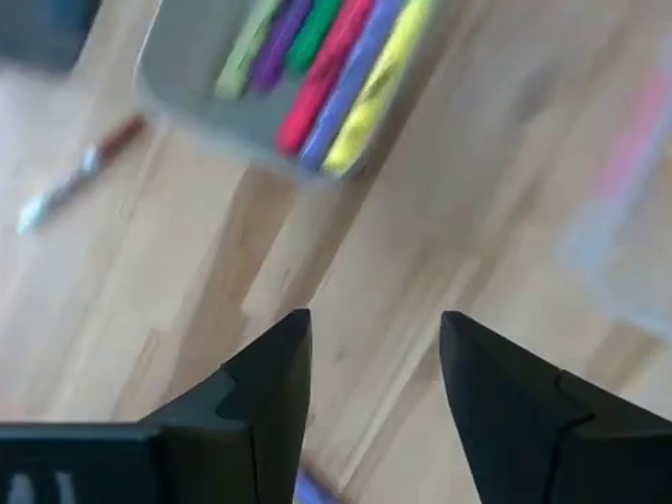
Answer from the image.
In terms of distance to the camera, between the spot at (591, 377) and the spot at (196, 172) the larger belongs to the spot at (196, 172).
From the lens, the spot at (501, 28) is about 292 millimeters away.
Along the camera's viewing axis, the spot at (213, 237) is 340 millimeters out.
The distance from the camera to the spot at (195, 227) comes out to 343 millimeters.
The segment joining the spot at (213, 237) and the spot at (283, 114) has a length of 104 millimeters.
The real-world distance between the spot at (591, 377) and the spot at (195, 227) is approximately 296 millimeters.
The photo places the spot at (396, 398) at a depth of 319 millimeters.
